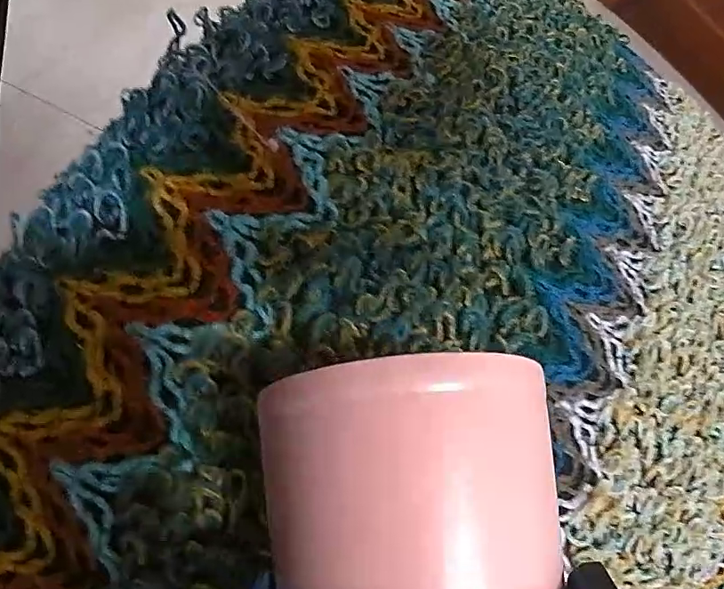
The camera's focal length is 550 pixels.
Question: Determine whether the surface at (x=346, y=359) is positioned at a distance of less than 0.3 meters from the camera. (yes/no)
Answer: yes

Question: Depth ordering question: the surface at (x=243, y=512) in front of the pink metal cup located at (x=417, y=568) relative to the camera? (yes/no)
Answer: no

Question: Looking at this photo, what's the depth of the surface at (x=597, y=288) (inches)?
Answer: Around 7.9 inches.

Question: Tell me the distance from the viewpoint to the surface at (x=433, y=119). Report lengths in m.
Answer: The surface at (x=433, y=119) sits about 0.200 meters away.

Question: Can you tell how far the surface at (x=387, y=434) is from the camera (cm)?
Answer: Close to 9.2 centimeters.

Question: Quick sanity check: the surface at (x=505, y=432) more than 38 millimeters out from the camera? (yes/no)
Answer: yes

